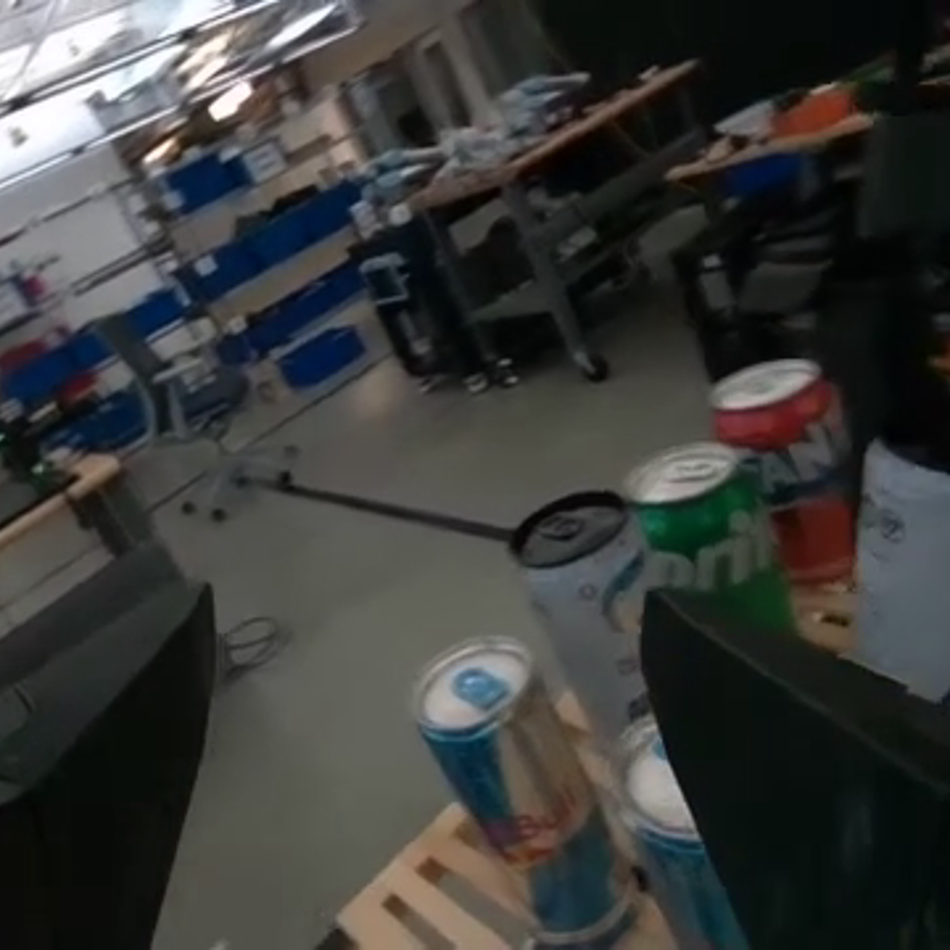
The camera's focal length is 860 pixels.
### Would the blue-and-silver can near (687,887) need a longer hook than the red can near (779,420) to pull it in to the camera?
No.

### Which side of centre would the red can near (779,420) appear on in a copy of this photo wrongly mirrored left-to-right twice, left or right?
Right.

